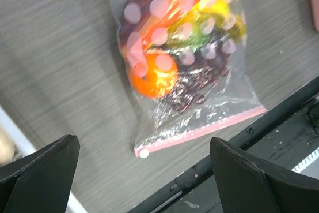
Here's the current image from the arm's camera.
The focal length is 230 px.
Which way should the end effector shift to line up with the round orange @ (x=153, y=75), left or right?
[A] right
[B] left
A
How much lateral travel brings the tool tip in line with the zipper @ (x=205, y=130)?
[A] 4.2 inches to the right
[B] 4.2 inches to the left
A
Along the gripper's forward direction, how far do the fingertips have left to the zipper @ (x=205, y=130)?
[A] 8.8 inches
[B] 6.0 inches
B
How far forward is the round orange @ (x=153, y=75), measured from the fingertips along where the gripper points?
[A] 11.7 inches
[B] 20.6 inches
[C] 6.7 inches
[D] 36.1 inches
C
